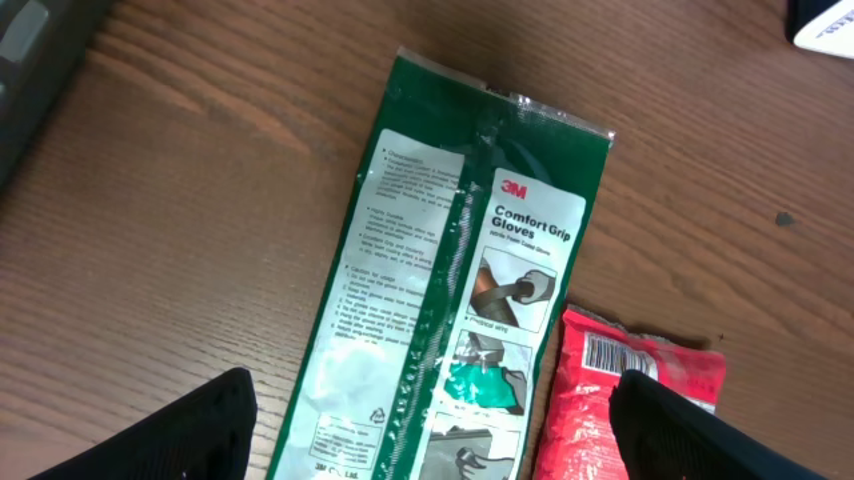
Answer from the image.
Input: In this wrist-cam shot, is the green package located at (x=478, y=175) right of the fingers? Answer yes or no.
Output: yes
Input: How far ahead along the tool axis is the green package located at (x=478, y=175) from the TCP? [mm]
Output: 168
